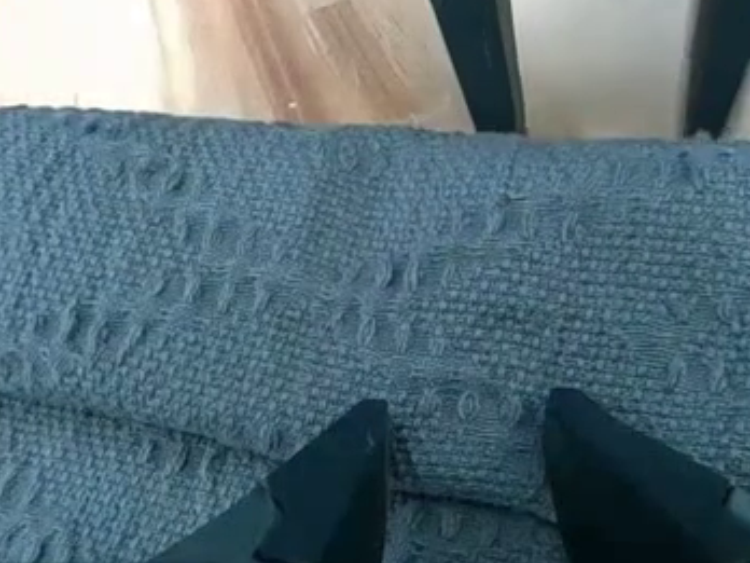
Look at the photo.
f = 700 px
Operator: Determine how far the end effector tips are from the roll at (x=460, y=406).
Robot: 9mm
